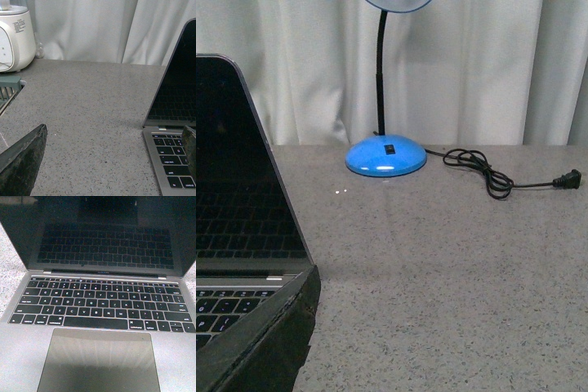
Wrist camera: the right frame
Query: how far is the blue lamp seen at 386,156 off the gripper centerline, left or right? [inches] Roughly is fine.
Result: Left: 3 inches
